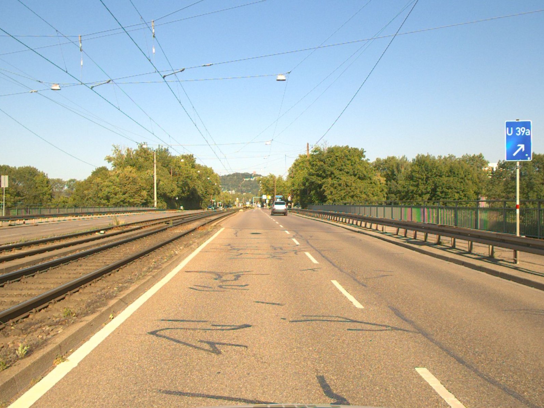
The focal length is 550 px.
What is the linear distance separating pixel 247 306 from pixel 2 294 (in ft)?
13.4

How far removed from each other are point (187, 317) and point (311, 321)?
1675mm

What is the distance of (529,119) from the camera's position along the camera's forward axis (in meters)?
12.9

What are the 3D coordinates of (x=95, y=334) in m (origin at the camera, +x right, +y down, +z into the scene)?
(-2.03, 1.44, 6.33)

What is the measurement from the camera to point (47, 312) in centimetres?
726

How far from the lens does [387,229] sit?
25968 mm

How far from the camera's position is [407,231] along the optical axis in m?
22.4

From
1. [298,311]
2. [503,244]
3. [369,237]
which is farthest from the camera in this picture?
[369,237]

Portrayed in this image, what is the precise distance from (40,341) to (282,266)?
26.2ft

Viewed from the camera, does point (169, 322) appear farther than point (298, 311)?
No

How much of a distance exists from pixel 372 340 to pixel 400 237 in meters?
15.7

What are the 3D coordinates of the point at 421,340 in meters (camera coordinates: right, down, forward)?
(1.72, 1.50, 6.35)

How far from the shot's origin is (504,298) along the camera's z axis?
29.9ft

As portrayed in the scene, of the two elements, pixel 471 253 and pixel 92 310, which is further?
pixel 471 253

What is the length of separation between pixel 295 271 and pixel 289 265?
1162 mm

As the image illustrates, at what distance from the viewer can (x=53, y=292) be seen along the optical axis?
8954 mm

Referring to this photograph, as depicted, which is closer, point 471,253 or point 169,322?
point 169,322

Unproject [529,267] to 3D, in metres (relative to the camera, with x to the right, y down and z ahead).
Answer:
(5.67, 1.32, 12.13)

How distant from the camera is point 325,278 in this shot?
11.2 m

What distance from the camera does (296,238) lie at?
73.9 feet

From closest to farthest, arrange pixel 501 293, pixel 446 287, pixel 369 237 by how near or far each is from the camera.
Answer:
1. pixel 501 293
2. pixel 446 287
3. pixel 369 237

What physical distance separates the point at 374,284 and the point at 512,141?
207 inches

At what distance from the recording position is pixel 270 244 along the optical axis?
19409mm
